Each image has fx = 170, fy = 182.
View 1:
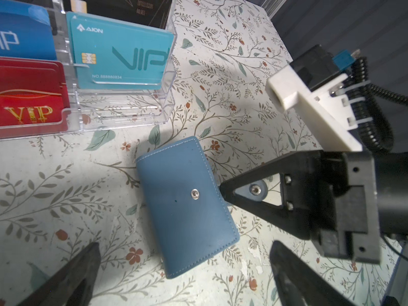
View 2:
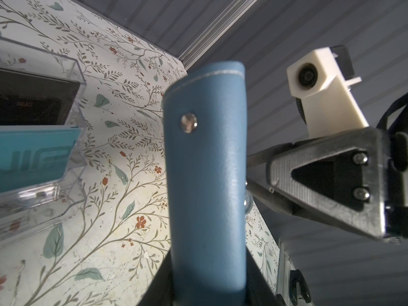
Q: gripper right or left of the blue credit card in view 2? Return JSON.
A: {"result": "right"}
